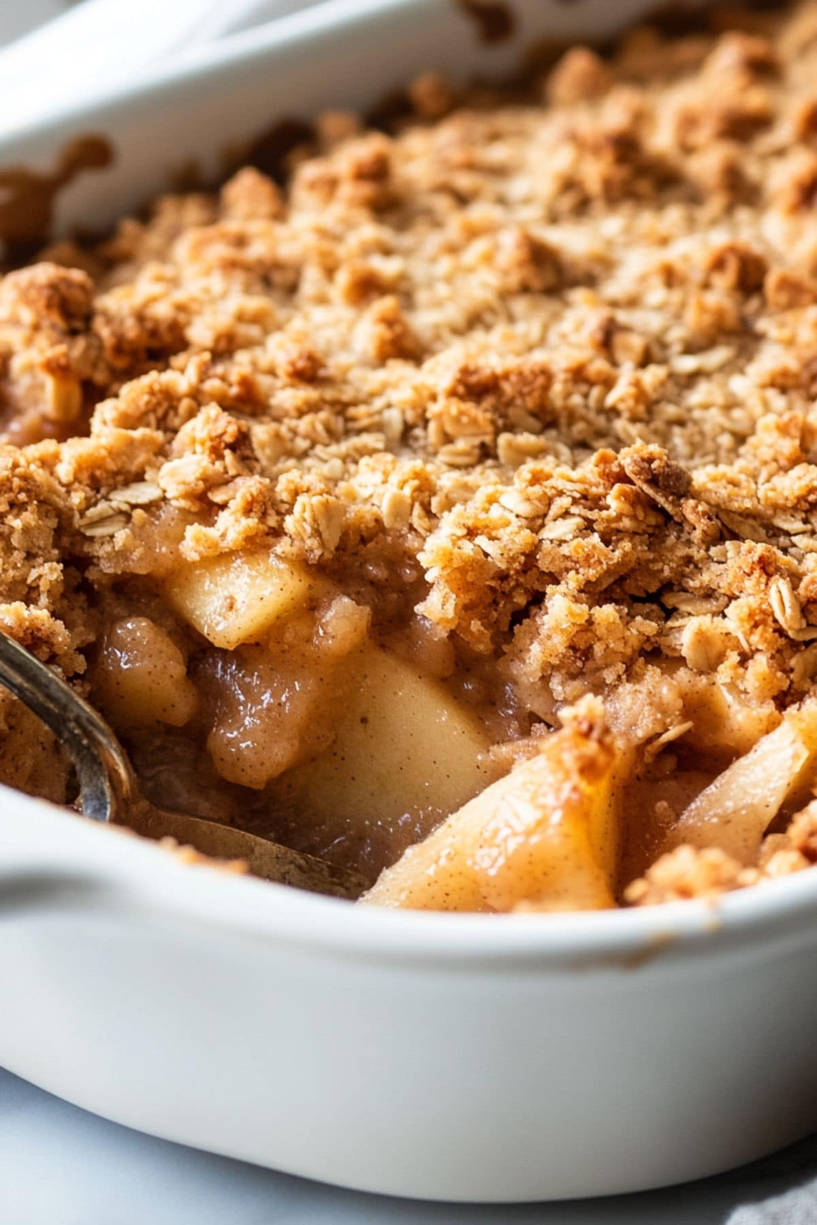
Question: depth of the soft apple chunk at (524, 837)
A rough figure will do.
Answer: 313 mm

